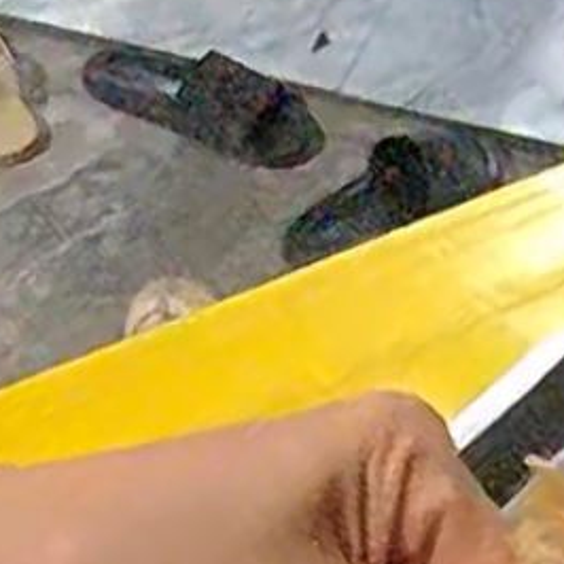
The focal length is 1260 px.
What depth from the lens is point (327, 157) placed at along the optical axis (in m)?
1.326

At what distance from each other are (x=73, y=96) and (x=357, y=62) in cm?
32.5

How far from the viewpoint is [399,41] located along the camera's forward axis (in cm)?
146.2

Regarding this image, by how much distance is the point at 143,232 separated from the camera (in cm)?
125.7

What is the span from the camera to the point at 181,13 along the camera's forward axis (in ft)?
4.810

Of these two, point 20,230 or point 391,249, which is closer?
point 391,249

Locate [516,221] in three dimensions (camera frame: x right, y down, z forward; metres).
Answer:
(0.094, -0.024, 0.508)

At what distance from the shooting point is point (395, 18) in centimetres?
150.3

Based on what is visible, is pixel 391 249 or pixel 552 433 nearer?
pixel 552 433

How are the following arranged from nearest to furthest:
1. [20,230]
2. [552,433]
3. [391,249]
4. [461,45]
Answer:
[552,433] < [391,249] < [20,230] < [461,45]

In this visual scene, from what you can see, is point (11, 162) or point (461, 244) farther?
point (11, 162)

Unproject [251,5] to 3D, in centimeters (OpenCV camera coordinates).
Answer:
(-3.7, -33.2, 148.7)

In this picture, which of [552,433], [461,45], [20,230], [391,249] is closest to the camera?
[552,433]

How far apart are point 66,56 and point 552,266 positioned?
1.012 m

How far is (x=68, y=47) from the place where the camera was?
1432mm

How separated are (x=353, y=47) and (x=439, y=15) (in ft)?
0.433

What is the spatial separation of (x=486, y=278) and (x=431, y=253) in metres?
0.025

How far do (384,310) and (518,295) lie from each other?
0.179 feet

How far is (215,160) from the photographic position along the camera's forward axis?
1336mm

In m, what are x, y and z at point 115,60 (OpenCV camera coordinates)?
(-0.191, -0.253, 1.419)

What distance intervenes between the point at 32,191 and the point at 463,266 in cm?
88.0

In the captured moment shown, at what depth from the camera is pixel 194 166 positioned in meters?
1.332

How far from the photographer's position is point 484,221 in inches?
19.95
